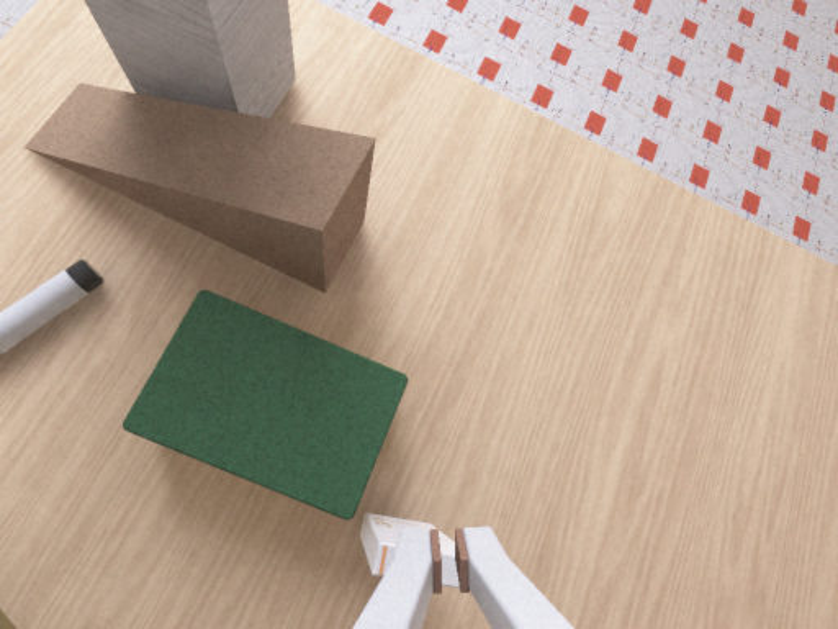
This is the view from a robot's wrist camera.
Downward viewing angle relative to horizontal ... 72°
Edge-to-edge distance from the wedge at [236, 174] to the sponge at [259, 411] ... 1.2 inches
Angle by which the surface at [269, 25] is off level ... 90°
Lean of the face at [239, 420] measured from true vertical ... 90°
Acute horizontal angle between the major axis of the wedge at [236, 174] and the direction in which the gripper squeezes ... 25°
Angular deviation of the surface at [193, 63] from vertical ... 0°
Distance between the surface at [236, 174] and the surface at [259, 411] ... 4.1 inches
